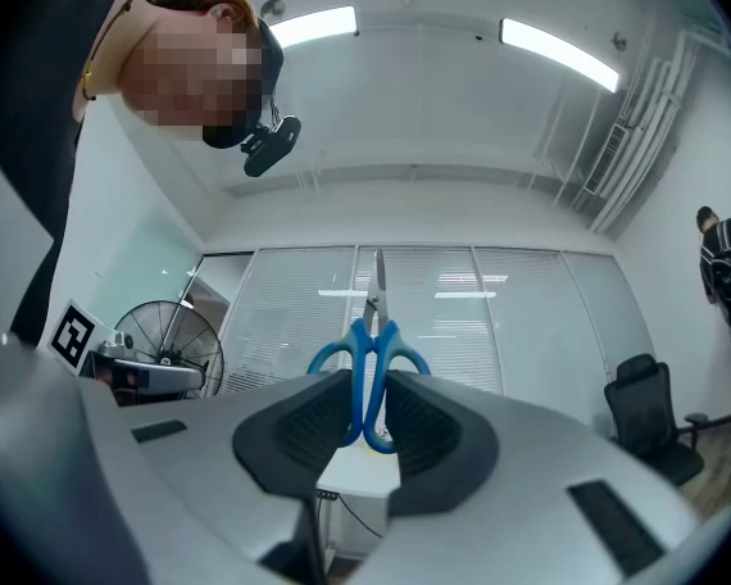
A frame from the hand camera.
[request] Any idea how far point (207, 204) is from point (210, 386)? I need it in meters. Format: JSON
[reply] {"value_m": 2.472}
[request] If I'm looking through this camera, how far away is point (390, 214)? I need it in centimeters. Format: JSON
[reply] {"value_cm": 195.9}
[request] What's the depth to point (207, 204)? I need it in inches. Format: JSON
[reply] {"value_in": 87.0}
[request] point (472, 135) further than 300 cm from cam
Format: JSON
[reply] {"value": false}
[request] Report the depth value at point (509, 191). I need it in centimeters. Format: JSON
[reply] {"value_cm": 197.1}
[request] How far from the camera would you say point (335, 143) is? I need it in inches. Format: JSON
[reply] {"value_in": 72.7}
